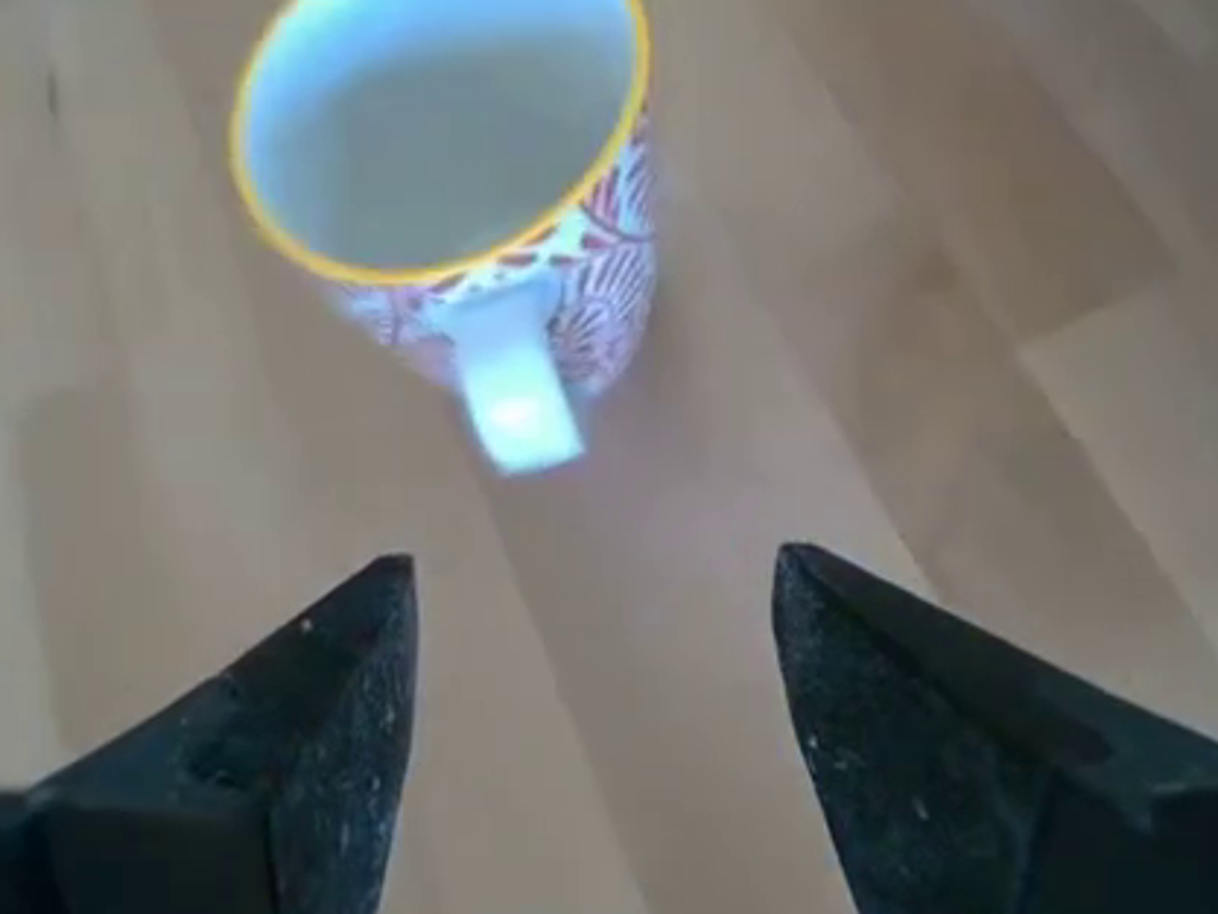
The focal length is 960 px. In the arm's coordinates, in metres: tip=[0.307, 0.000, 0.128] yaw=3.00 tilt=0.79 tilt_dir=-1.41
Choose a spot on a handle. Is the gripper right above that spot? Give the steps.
Handle: pixel (512, 392)
Where the gripper would land: (699, 730)
Error right in the image ≈ -0.020 m
Error up in the image ≈ 0.050 m
Image right, in the arm's axes = (cos(yaw), sin(yaw)) = (cos(3.00), sin(3.00)) = (-0.990, 0.141)
Image up, in the arm's axes = (-sin(yaw), cos(yaw)) = (-0.141, -0.990)
Move = error right · image right + error up · image up = -0.020 · (-0.990, 0.141) + 0.050 · (-0.141, -0.990) = (0.013, -0.052) m
Goal = tip + move = (0.307, 0.000) + (0.013, -0.052) = (0.320, -0.052) m
Length of the move = √(0.013² + (-0.052)²) = 0.054 m
Lined up (within 0.02 m)? 0.054 ≥ 0.02, so no
